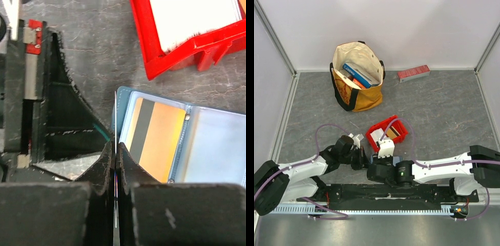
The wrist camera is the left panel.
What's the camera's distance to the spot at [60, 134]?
approx. 16.4 centimetres
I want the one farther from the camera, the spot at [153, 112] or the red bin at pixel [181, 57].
the spot at [153, 112]
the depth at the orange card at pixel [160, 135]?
approx. 20.9 centimetres
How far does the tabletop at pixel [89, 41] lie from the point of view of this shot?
approx. 24.7 centimetres
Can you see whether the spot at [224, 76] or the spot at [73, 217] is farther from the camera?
the spot at [224, 76]
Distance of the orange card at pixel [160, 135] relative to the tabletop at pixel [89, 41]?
approx. 14.4 centimetres
